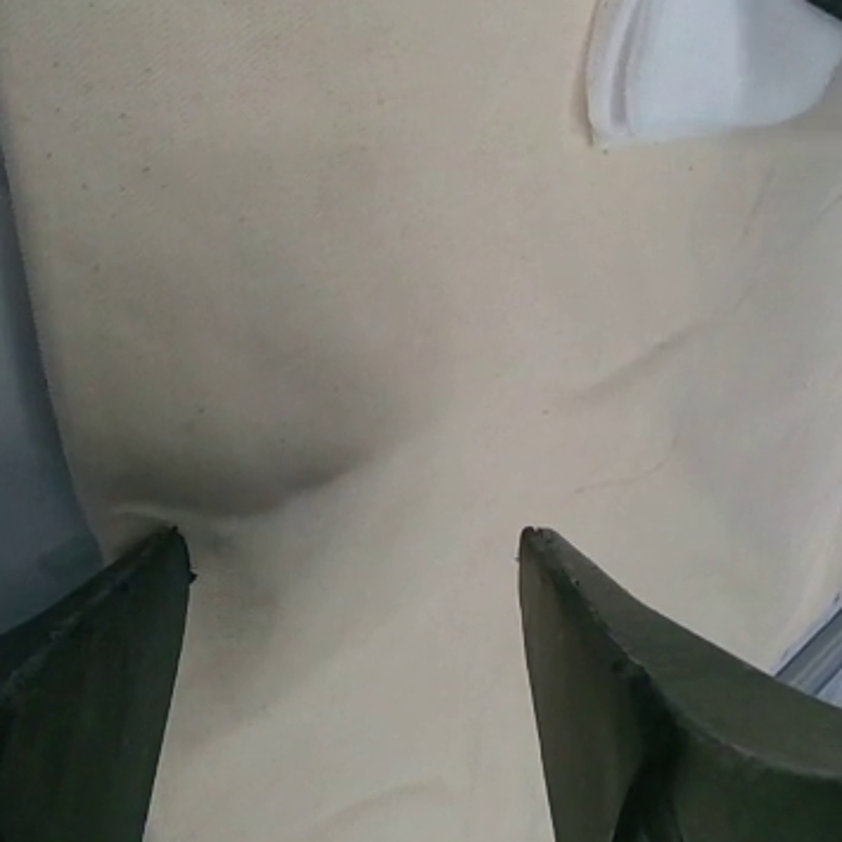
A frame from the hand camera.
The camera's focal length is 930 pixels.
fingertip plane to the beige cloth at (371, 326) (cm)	3.5
